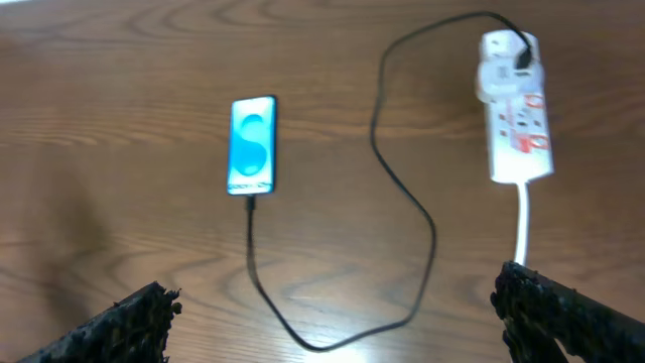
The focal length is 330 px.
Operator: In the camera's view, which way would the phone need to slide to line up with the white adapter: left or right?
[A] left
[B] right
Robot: [B] right
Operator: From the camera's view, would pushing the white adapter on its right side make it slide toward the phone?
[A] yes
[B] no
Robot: [A] yes
